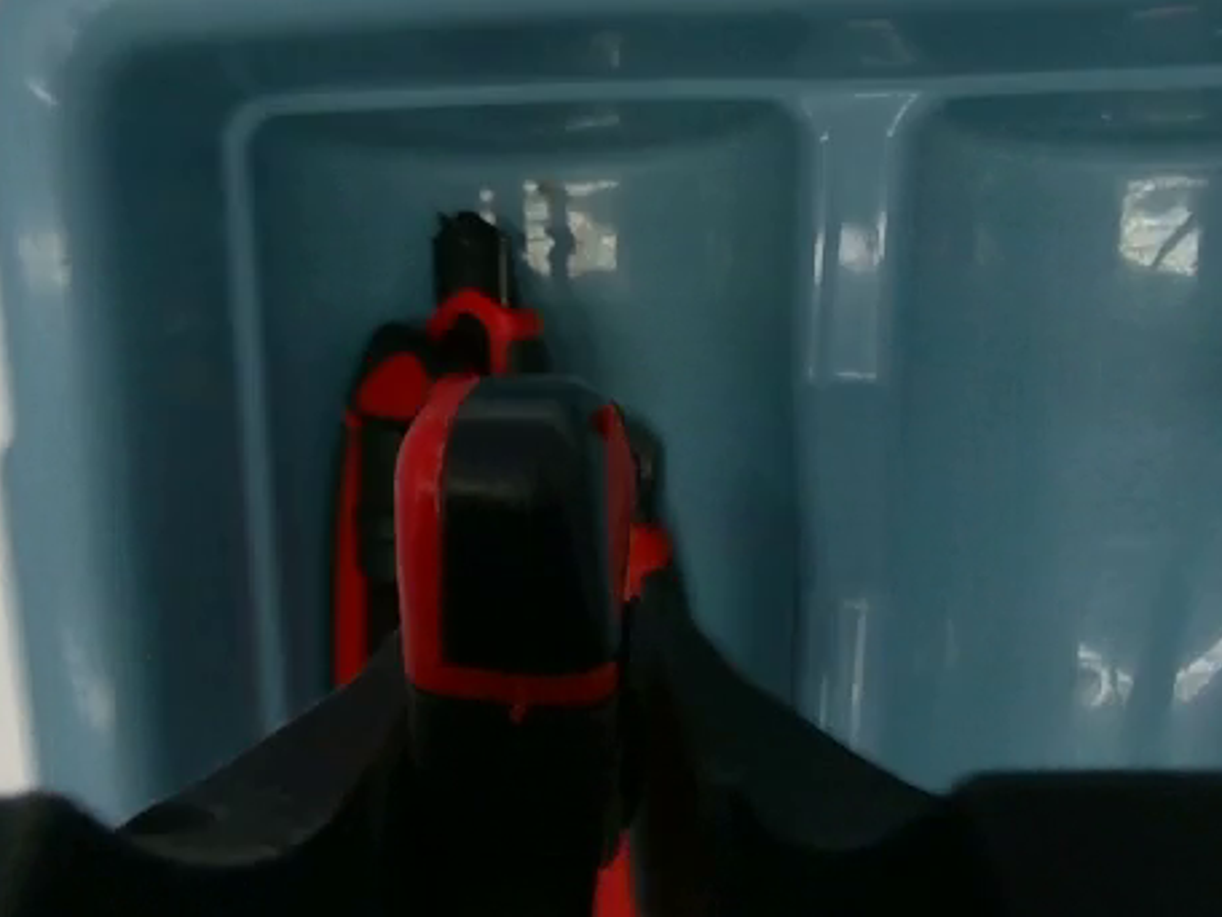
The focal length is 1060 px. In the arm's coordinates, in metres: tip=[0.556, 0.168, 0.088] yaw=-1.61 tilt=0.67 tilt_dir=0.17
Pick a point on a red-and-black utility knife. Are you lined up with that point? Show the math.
Red-and-black utility knife: at (505, 556)
Going straight down, the gripper lands at: (610, 487)
Offset right in the image ≈ 0.007 m, after correcting for the viewing angle (in raw pixels, the point is left of the landing spot)
Offset up in the image ≈ 0.025 m, after correcting for the viewing angle (in raw pixels, the point is below the landing spot)
Image right, in the arm's axes = (cos(yaw), sin(yaw)) = (cos(-1.61), sin(-1.61)) = (-0.039, -0.999)
Image up, in the arm's axes = (-sin(yaw), cos(yaw)) = (0.999, -0.039)
Move = offset right * image right + offset up * image up = 0.007 * (-0.039, -0.999) + 0.025 * (0.999, -0.039) = (0.025, -0.008) m
Target = tip + move = (0.556, 0.168) + (0.025, -0.008) = (0.581, 0.160) m
Length of the move = sqrt(0.025^2 + (-0.008)^2) = 0.026 m
Lined up (within 0.02 m)? 0.026 >= 0.02, so no
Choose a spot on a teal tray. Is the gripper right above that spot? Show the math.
Teal tray: at (89, 127)
Going straight down, the gripper lands at: (610, 487)
Offset right in the image ≈ -0.069 m
Offset up in the image ≈ 0.069 m
Image right, in the arm's axes = (cos(yaw), sin(yaw)) = (cos(-1.61), sin(-1.61)) = (-0.039, -0.999)
Image up, in the arm's axes = (-sin(yaw), cos(yaw)) = (0.999, -0.039)
Move = offset right * image right + offset up * image up = -0.069 * (-0.039, -0.999) + 0.069 * (0.999, -0.039) = (0.072, 0.066) m
Target = tip + move = (0.556, 0.168) + (0.072, 0.066) = (0.628, 0.234) m
Length of the move = sqrt(0.072^2 + 0.066^2) = 0.098 m
Lined up (within 0.02 m)? 0.098 >= 0.02, so no
